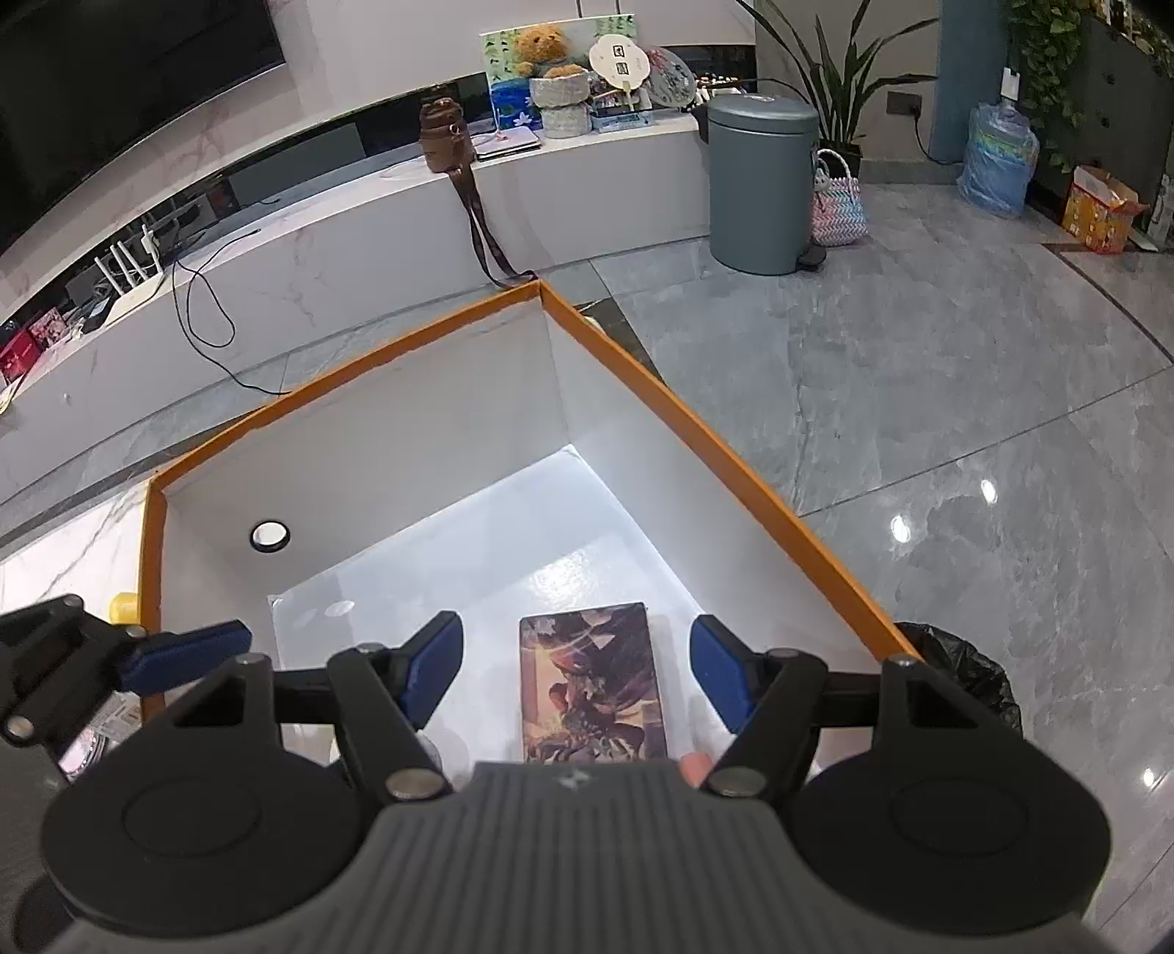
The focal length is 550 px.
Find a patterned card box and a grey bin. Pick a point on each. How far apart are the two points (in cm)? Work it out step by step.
Patterned card box: at (593, 687), depth ≈ 20.9 cm
Grey bin: at (764, 184), depth ≈ 95.2 cm
Difference across the image ≈ 80.4 cm
Depth difference = 95.2 − 20.9 = 74.3 cm
Total distance = √(difference across the image² + depth difference²) = √(80.4² + 74.3²) = 109.5 cm
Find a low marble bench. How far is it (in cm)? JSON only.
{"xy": [367, 243], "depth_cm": 105.8}
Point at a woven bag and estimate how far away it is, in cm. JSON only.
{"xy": [837, 206], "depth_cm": 109.5}
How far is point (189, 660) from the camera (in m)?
0.137
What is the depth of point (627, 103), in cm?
105.2
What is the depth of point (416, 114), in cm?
109.6
